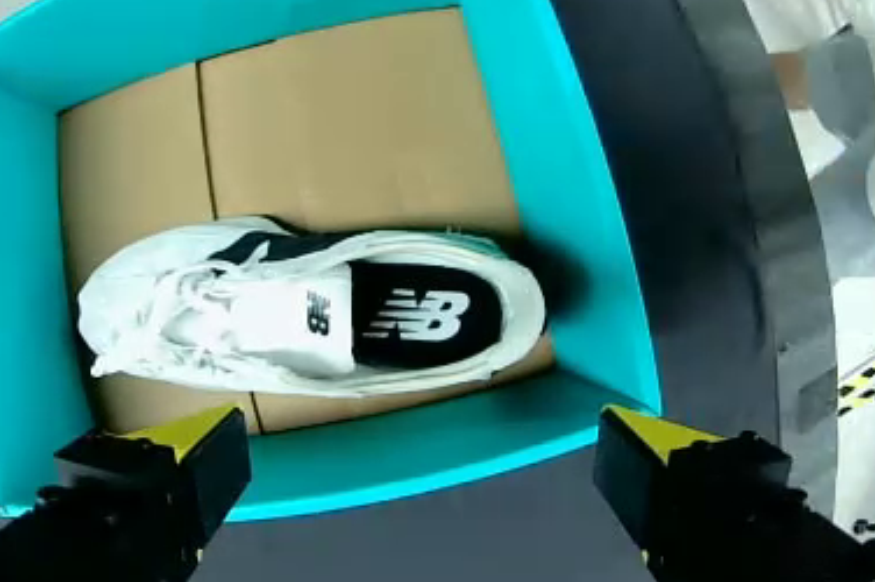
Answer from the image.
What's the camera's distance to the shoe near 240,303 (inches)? approx. 9 inches
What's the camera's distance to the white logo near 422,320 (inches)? approx. 11 inches
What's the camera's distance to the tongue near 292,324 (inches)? approx. 9 inches
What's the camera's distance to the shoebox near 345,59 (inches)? approx. 13 inches
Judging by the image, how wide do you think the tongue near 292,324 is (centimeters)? approx. 4 centimeters
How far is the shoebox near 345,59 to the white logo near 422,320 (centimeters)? approx. 20 centimeters
